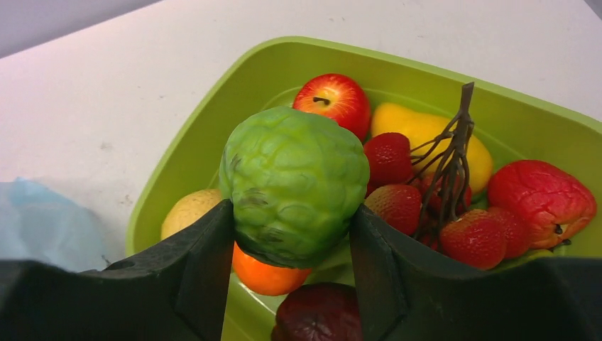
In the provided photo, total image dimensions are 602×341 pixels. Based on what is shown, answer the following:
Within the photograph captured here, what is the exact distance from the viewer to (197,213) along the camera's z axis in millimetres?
271

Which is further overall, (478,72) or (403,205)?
(478,72)

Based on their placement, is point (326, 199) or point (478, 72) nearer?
point (326, 199)

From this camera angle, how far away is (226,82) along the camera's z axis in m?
0.315

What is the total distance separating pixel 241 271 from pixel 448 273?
0.211 m

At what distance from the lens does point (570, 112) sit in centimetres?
22.5

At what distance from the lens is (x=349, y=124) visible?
0.281 metres

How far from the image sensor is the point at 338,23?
41.7cm

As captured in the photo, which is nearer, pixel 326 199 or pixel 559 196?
pixel 326 199

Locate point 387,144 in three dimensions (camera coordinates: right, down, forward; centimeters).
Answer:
(6.4, -1.8, 22.0)

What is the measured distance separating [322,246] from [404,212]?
0.097 m

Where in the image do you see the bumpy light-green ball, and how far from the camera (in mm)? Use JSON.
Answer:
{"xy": [293, 170], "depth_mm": 116}

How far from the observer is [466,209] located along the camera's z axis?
0.217 metres

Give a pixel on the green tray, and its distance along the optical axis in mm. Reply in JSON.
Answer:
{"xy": [186, 142], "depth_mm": 304}

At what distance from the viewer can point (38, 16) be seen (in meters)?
0.517

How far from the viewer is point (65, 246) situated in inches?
11.84

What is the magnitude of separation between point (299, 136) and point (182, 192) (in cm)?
22.8

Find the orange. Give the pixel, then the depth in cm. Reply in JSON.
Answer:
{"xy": [264, 278], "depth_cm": 24.1}

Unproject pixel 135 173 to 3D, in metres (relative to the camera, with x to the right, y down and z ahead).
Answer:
(-0.210, 0.005, 0.393)

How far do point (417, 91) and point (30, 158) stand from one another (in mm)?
530
